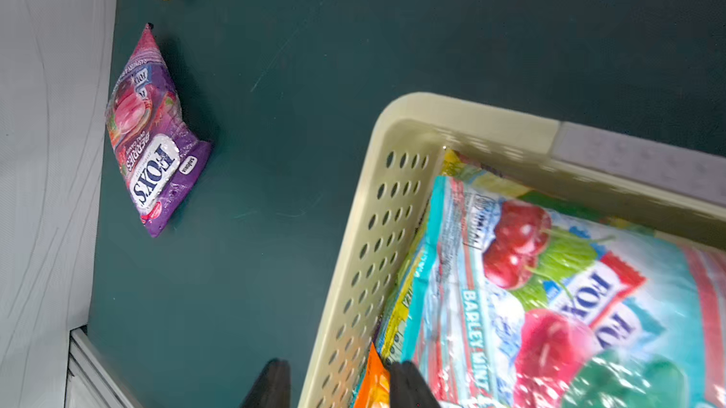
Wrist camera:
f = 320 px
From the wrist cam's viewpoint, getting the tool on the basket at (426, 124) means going up.
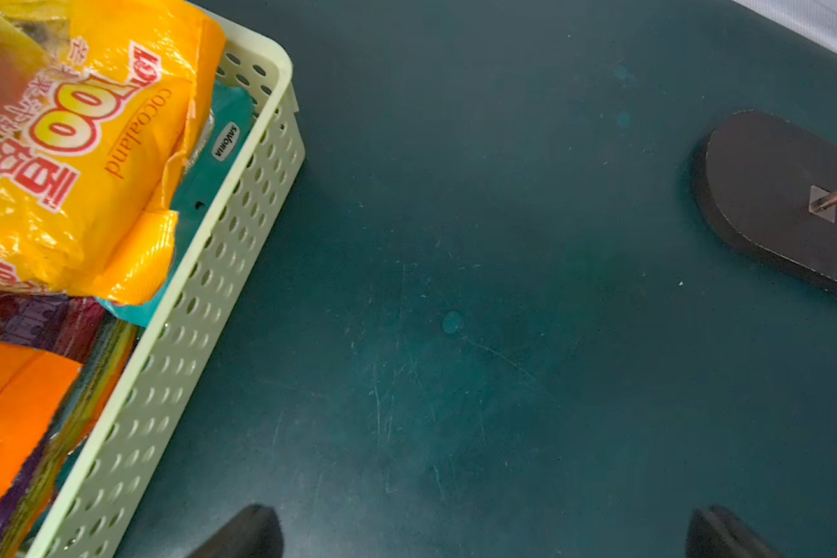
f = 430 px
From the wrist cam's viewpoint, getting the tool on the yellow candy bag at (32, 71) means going up.
